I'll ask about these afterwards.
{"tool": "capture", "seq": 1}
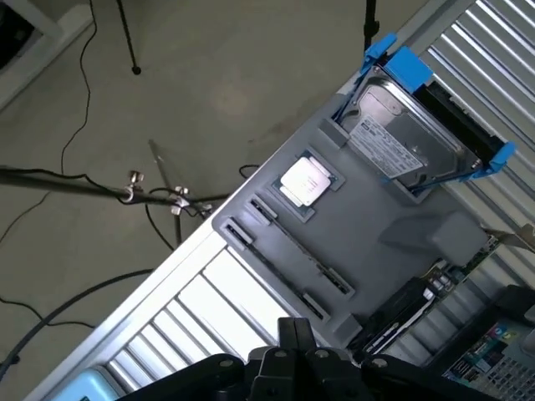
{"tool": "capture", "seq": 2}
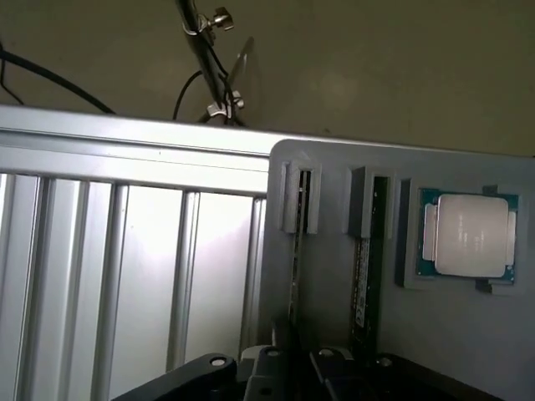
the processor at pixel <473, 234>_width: 52 mm
